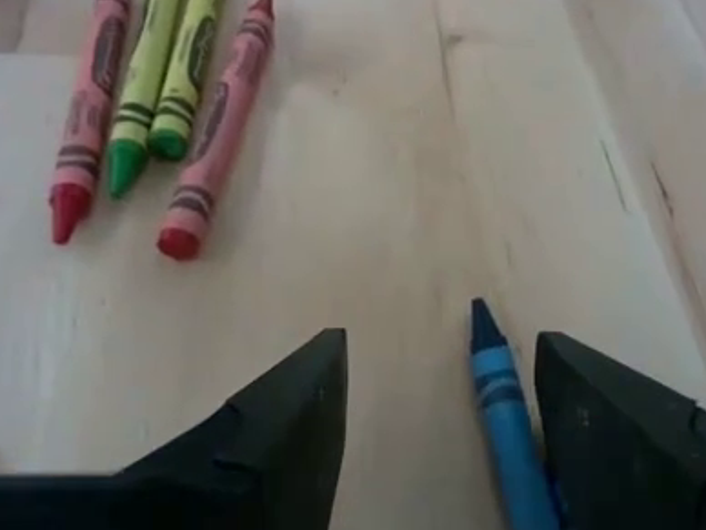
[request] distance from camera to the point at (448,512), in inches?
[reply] Maybe 4.2 in.
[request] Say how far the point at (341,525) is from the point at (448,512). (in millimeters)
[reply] Somewhere around 19 mm.
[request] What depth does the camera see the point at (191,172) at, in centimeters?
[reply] Roughly 13.6 cm.
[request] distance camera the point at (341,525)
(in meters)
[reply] Close to 0.104 m.
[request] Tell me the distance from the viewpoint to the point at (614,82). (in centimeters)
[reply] The point at (614,82) sits about 17.1 cm away.
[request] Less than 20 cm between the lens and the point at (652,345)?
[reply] yep
